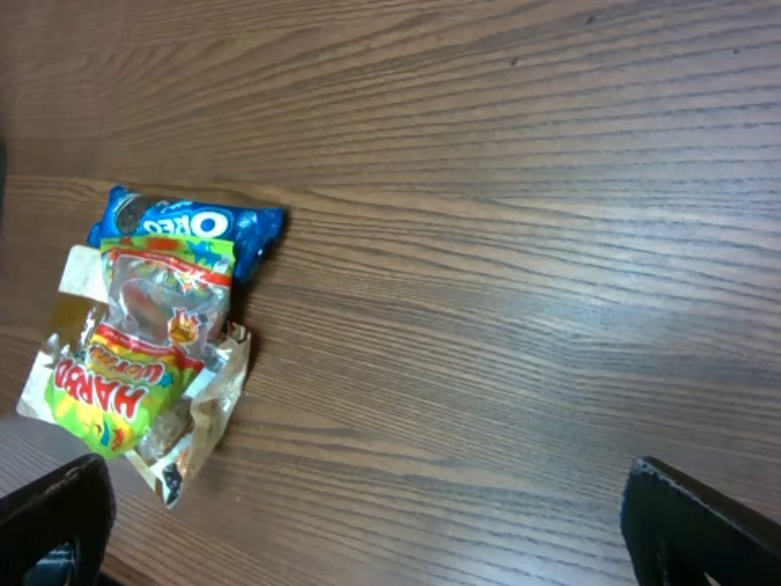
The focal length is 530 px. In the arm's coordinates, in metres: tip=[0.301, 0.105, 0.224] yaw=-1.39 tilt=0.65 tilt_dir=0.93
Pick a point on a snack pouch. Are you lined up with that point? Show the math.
Snack pouch: pixel (139, 217)
Where the gripper would land if lowered vertically: (554, 362)
Gap right in the picture ≈ -0.312 m
Gap up in the picture ≈ 0.103 m
Picture right, in the arm's axes = (cos(yaw), sin(yaw)) = (cos(-1.39), sin(-1.39)) = (0.180, -0.984)
Picture up, in the arm's axes = (-sin(yaw), cos(yaw)) = (0.984, 0.180)
Move = gap right × picture right + gap up × picture up = -0.312 × (0.180, -0.984) + 0.103 × (0.984, 0.180) = (0.045, 0.326) m
Target = tip + move = (0.301, 0.105) + (0.045, 0.326) = (0.346, 0.431) m
Distance to move = √(0.045² + 0.326²) = 0.329 m
Lined up (within 0.02 m)? 0.329 ≥ 0.02, so no
